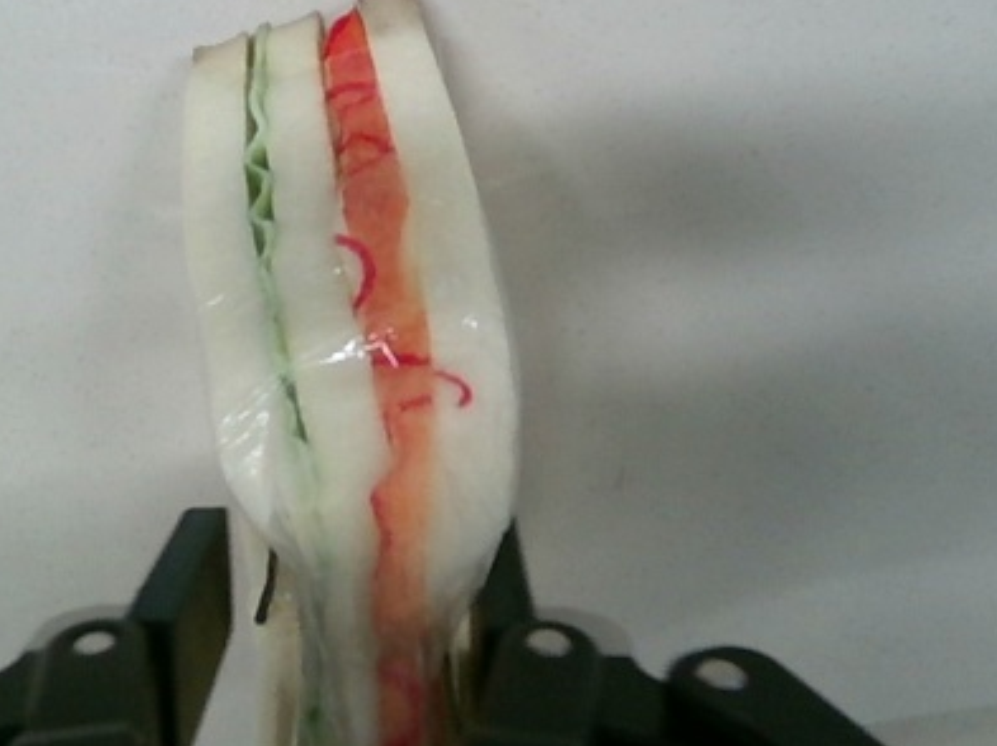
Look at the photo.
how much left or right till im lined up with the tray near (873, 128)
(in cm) 10.5 right
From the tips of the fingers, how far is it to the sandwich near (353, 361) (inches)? 1.7
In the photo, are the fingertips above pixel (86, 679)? yes
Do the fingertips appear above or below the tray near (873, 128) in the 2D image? below
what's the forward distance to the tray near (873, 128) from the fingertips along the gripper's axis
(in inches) 2.0
